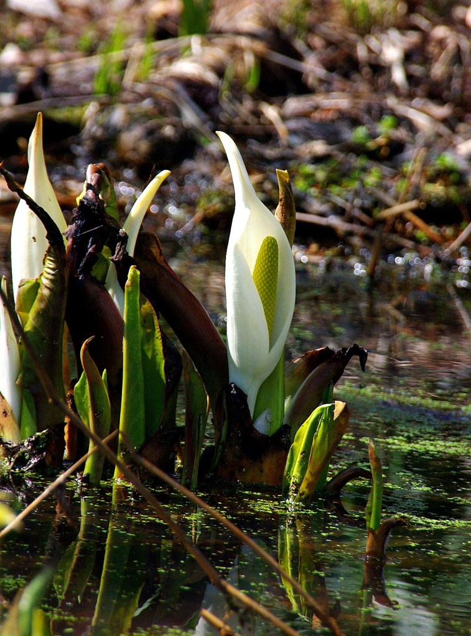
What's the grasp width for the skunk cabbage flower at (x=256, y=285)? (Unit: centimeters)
roughly 4.3 centimeters

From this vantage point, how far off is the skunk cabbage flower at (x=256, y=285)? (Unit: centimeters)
roughly 84.2 centimeters

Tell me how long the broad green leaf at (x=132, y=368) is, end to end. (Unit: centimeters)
roughly 13.2 centimeters

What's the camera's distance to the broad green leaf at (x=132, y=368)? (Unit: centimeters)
roughly 83.1 centimeters

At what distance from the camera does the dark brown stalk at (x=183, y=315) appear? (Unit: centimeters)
roughly 86.0 centimeters

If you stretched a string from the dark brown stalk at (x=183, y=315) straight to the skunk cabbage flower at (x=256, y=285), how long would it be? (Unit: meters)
roughly 0.054 meters

